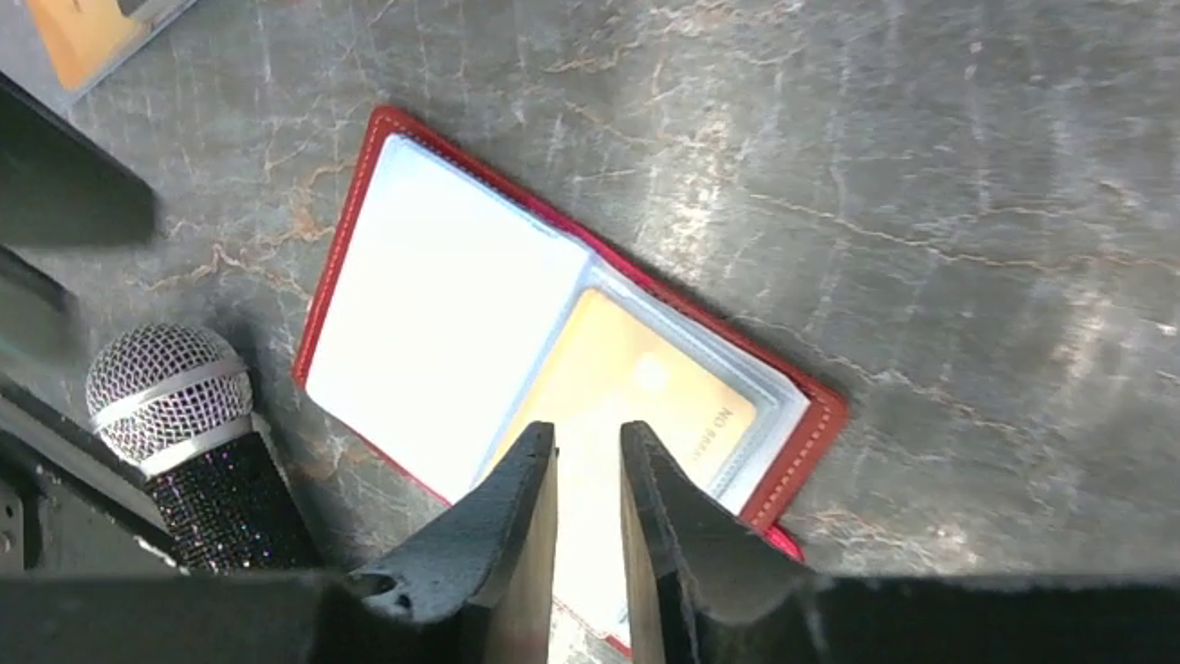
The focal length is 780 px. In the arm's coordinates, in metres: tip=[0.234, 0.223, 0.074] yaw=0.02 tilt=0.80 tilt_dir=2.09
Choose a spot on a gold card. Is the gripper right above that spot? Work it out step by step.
Gold card: at (617, 376)
Where the gripper would land: (687, 376)
Offset right in the picture ≈ -0.019 m
Offset up in the picture ≈ -0.002 m
Picture right, in the arm's axes = (cos(yaw), sin(yaw)) = (cos(0.02), sin(0.02)) = (1.000, 0.020)
Picture up, in the arm's axes = (-sin(yaw), cos(yaw)) = (-0.020, 1.000)
Move = offset right * picture right + offset up * picture up = -0.019 * (1.000, 0.020) + (-0.002) * (-0.020, 1.000) = (-0.019, -0.002) m
Goal = tip + move = (0.234, 0.223) + (-0.019, -0.002) = (0.215, 0.221) m
Distance to move = sqrt((-0.019)^2 + (-0.002)^2) = 0.019 m
Lined up (within 0.02 m)? 0.019 < 0.02, so yes
